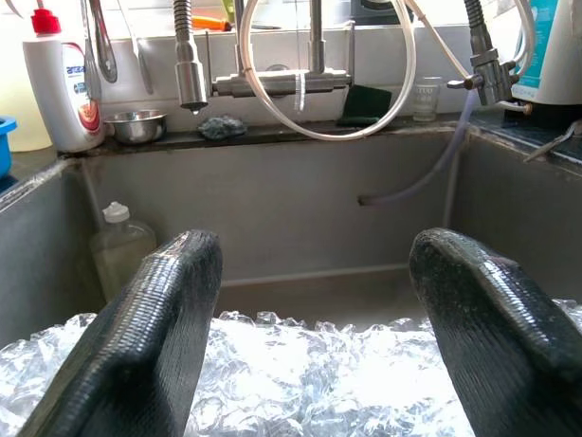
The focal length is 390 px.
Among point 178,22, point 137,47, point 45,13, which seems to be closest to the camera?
point 178,22

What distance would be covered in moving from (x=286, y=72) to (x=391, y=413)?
1.507 ft

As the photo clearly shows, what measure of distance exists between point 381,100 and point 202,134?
0.861 feet

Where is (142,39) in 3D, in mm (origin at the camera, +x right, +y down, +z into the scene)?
(-201, -243, 505)

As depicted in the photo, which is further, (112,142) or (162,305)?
(112,142)

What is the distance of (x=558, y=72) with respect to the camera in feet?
1.46

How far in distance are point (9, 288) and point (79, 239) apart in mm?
131

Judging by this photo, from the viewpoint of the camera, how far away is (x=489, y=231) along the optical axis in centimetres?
48.5

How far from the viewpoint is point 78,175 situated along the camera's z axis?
0.48 metres

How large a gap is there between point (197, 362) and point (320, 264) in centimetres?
52.0

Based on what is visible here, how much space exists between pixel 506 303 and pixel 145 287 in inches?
2.44

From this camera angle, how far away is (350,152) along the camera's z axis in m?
0.53

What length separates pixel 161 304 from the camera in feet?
0.21

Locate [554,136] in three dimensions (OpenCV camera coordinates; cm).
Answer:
(30.5, -9.4, 43.0)

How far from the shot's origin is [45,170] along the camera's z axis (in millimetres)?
429

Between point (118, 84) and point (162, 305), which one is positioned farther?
point (118, 84)

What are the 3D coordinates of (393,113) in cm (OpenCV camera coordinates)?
(14.2, -14.5, 51.8)

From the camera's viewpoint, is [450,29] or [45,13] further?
[450,29]

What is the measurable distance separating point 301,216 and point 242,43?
0.25m

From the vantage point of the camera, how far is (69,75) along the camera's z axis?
0.45 meters

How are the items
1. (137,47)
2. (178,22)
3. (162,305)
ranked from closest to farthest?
(162,305), (178,22), (137,47)

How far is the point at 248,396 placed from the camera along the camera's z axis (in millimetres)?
118

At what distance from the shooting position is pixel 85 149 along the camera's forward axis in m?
0.49
